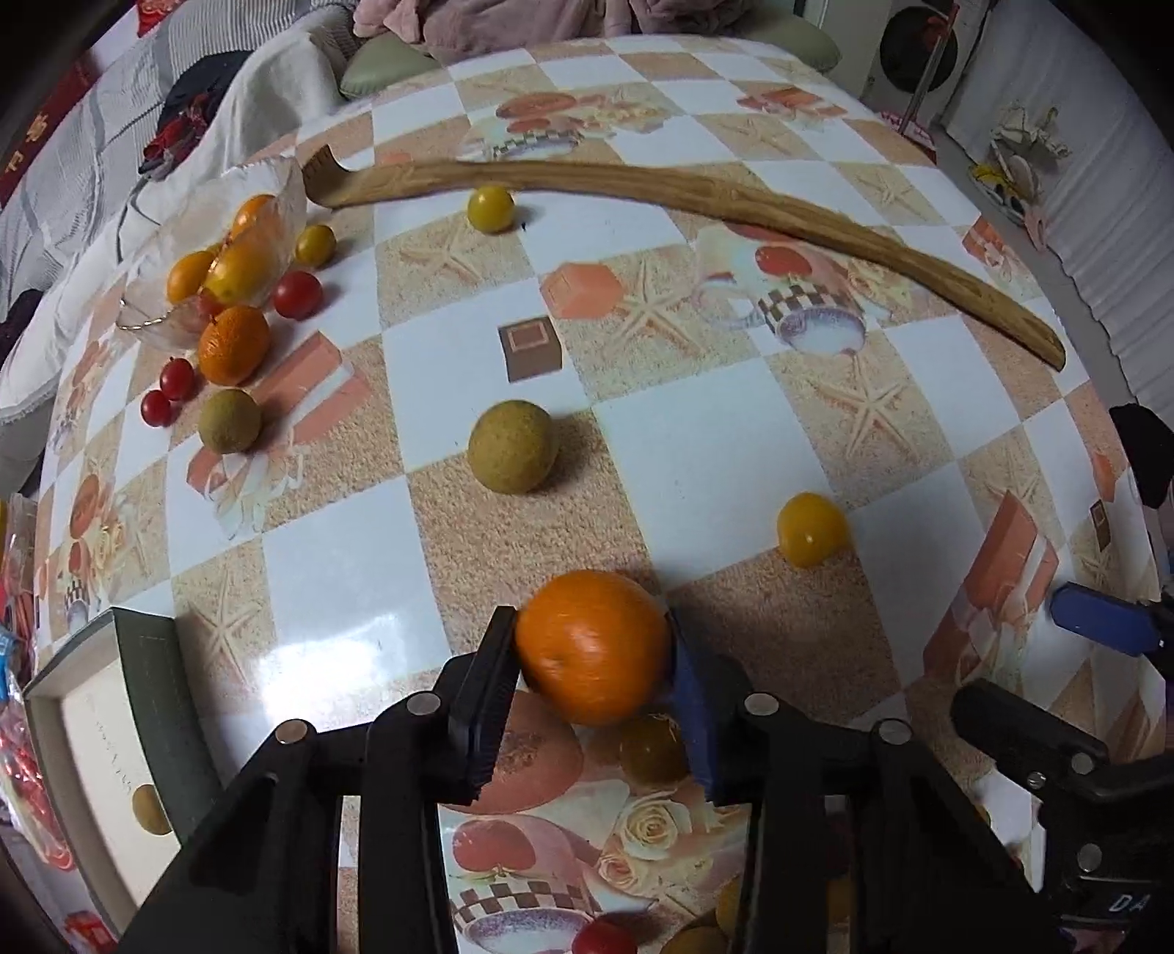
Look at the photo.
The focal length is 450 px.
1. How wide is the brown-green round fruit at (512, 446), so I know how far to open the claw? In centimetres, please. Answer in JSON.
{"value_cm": 2.5}
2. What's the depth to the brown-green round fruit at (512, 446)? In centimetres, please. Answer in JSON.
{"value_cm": 12.0}
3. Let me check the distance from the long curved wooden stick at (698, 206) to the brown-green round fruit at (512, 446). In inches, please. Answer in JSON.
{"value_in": 5.6}
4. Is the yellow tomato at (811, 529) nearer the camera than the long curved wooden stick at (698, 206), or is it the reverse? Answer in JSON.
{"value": "yellow tomato"}
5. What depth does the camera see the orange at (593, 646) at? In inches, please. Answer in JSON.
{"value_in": 3.7}
